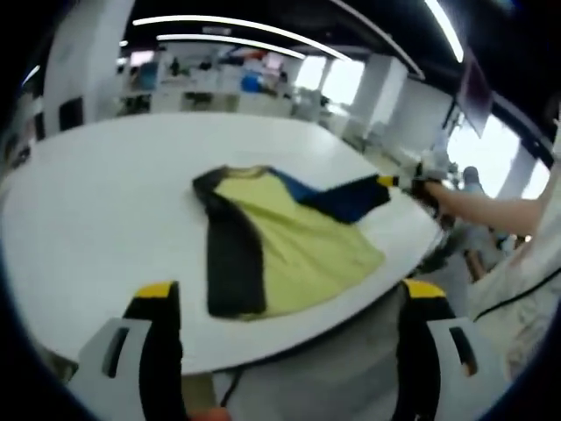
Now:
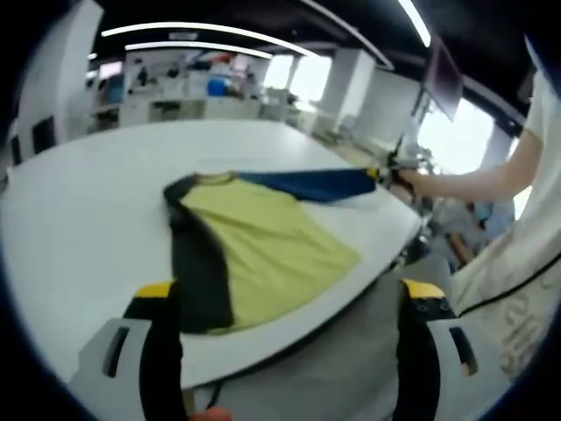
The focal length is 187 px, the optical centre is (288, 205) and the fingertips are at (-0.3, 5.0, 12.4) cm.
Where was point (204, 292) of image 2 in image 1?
[239, 279]
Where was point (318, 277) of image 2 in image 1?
[347, 274]
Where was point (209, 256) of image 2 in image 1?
[244, 245]
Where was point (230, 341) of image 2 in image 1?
[260, 328]
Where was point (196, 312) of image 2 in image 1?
[230, 297]
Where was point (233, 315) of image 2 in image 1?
[266, 302]
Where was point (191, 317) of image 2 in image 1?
[224, 303]
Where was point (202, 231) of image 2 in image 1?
[240, 220]
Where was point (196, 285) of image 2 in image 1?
[230, 272]
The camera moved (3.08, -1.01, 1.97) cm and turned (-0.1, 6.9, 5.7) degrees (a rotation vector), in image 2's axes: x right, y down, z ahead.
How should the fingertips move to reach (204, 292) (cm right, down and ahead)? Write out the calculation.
In image 1: (239, 279)
Lens distortion: too large to triangulate
Depth ≈ 24.8 cm
Right of the camera ≈ -13.0 cm
Down from the camera ≈ 13.6 cm
Offset = (right, down, depth) - fingertips = (-13.0, 13.6, 24.8) - (-0.3, 5.0, 12.4) = (-12.7, 8.6, 12.4) cm
Between the fingers? no
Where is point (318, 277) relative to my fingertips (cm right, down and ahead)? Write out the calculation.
In image 1: (347, 274)
Lens distortion: too large to triangulate
Depth ≈ 33.8 cm
Right of the camera ≈ 5.9 cm
Down from the camera ≈ 13.9 cm
Offset = (right, down, depth) - fingertips = (5.9, 13.9, 33.8) - (-0.3, 5.0, 12.4) = (6.2, 8.9, 21.4) cm
Between the fingers? no
